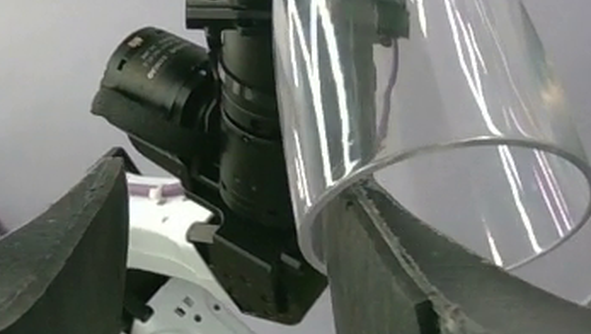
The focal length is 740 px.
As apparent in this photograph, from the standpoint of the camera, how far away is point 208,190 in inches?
14.56

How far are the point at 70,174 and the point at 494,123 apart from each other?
0.798 metres

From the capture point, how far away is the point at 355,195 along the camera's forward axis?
0.122 meters

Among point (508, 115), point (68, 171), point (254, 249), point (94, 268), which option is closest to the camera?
point (94, 268)

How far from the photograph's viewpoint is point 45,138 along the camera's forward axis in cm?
86.4

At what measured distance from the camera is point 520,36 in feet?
0.502

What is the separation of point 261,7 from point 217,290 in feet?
0.737

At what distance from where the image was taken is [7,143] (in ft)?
2.840

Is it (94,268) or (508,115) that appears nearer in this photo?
(94,268)

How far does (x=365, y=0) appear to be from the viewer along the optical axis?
0.150 meters

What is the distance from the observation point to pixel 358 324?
11.1cm

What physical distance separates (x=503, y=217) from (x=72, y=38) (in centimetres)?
75.8

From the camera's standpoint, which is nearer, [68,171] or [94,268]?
[94,268]

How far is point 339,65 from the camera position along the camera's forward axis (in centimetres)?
14.4

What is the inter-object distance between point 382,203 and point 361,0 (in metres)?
0.052

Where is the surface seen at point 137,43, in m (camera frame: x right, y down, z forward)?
(-0.079, -0.062, 0.358)

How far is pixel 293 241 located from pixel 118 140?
55.2 centimetres

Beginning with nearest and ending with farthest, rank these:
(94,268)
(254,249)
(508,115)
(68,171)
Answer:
(94,268), (508,115), (254,249), (68,171)

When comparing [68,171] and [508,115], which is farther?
[68,171]

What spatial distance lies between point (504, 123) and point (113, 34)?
0.758 metres

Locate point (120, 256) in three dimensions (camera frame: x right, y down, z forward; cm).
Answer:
(-3.2, 1.6, 13.2)

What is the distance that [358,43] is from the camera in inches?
5.69

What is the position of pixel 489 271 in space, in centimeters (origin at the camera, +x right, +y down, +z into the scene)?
(2.3, 1.2, 9.3)
